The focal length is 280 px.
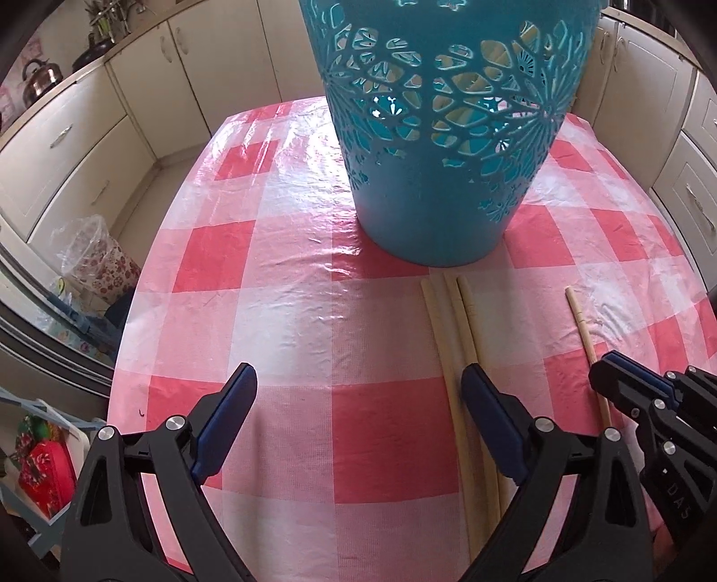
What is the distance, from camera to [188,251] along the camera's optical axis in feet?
0.559

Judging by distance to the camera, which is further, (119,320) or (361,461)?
(119,320)

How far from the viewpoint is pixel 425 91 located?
0.065m

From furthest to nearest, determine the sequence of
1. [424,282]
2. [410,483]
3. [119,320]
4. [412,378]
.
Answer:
[119,320], [424,282], [412,378], [410,483]

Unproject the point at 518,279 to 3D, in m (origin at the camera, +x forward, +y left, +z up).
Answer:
(0.143, -0.096, 0.007)

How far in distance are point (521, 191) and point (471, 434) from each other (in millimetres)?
115

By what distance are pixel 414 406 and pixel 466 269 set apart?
0.269 ft

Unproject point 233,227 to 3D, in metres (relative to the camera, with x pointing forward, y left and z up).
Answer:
(0.179, 0.087, 0.045)

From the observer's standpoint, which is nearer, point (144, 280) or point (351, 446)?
point (351, 446)

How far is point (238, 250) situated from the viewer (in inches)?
6.63

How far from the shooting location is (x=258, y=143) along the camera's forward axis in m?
0.234

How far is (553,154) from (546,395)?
0.243 meters

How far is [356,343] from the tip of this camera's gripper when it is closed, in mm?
9

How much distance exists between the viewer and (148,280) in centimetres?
15.8

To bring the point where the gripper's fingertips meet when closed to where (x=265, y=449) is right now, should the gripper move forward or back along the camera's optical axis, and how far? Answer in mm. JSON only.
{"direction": "back", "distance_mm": 23}

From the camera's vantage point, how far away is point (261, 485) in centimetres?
9.8

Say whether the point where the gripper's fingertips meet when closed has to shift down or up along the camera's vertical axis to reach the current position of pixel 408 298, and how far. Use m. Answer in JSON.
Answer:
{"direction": "up", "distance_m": 0.031}

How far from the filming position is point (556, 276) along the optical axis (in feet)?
0.462

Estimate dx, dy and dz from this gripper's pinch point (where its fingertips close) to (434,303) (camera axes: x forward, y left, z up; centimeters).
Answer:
(1.0, -4.1, 2.8)

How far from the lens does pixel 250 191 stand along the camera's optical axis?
0.647 feet

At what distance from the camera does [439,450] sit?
0.103 metres

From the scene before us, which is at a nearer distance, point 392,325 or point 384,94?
point 384,94

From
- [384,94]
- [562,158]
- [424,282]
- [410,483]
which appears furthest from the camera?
[562,158]

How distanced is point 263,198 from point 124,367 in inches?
6.19

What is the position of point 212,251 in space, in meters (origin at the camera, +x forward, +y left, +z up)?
(0.169, 0.099, 0.027)

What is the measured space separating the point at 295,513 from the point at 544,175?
0.980 ft

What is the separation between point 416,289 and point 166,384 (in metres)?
0.152
